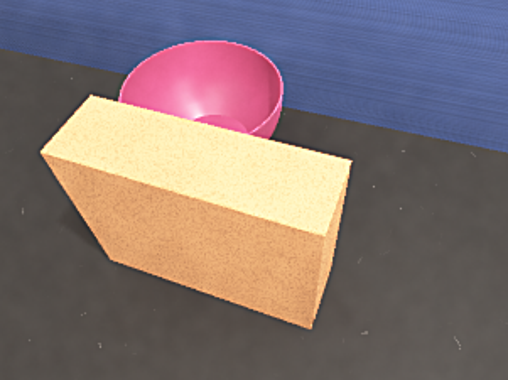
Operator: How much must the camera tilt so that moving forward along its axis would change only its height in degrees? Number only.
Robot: 38
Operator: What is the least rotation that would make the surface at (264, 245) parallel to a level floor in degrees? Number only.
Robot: 90
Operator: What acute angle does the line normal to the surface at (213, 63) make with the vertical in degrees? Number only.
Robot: 76
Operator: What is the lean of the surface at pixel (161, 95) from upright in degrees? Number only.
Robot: 28
